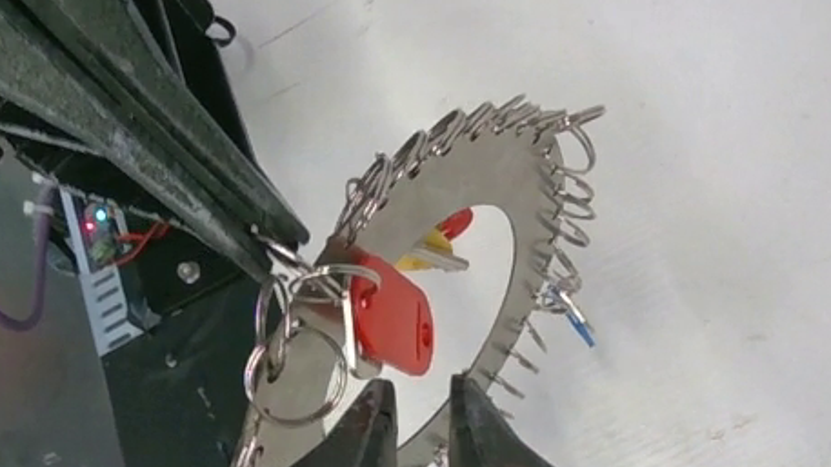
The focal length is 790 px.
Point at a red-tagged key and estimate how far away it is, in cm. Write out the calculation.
Pixel: (391, 313)
Opposite edges: (384, 262), (400, 370)
Apparent span = sqrt((400 - 384)**2 + (370 - 262)**2) = 109 px
Real span ~ 2.7 cm
Depth = focal length * real span / apparent span = 790 * 2.7 / 109 = 19.6 cm
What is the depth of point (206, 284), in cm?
48.7
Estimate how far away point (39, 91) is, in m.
0.15
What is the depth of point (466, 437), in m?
0.11
